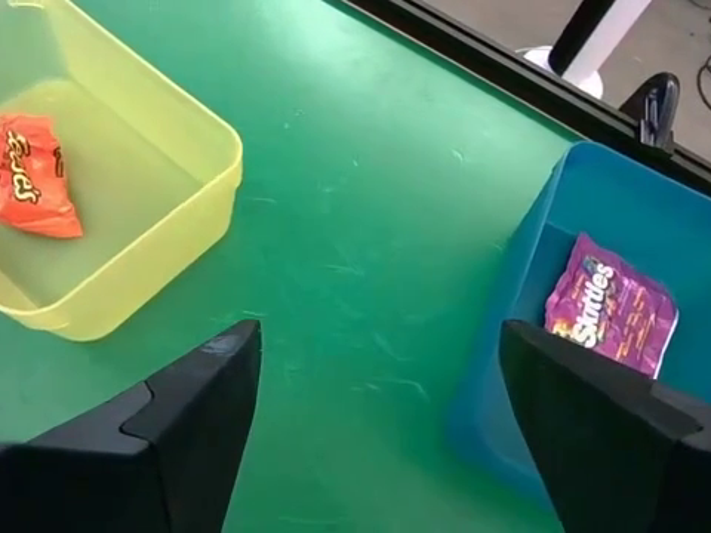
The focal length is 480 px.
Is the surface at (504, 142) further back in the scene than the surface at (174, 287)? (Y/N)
Y
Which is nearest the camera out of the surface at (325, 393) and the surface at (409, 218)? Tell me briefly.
Looks like the surface at (325, 393).
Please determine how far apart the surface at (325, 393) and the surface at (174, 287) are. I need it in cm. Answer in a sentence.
I'd say 10.0 cm.
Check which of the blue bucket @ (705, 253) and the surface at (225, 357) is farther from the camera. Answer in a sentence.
The blue bucket @ (705, 253) sits farther back.
